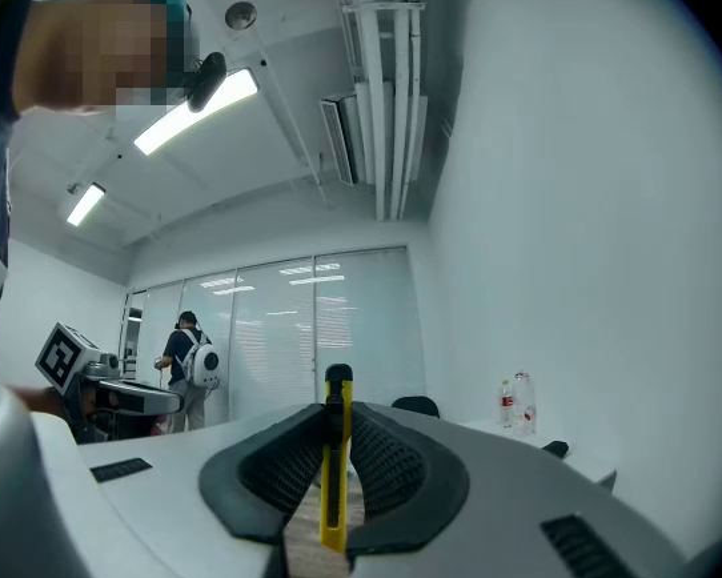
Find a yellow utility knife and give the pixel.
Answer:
(335, 462)

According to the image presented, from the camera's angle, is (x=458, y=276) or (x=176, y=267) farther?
(x=176, y=267)

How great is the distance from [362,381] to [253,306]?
1.56m

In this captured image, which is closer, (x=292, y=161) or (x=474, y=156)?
(x=474, y=156)

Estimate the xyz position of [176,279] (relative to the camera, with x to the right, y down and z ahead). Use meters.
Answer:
(-2.950, -0.217, 2.489)

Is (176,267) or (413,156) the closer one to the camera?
(413,156)

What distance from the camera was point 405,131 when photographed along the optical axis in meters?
1.38

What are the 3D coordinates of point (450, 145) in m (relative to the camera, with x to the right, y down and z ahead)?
(0.723, -1.132, 1.372)

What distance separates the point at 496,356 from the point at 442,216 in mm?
1340

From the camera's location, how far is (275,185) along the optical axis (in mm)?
2861

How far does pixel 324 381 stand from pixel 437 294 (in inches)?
59.08

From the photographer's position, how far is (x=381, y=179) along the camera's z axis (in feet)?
6.10

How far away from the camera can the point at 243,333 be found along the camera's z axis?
2.15 meters

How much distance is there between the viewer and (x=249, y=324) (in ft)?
7.16

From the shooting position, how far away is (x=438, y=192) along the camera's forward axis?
1.86 metres

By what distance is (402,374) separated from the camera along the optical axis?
1.89 m

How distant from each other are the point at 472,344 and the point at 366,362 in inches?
40.03

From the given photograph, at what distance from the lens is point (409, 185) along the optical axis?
2626mm
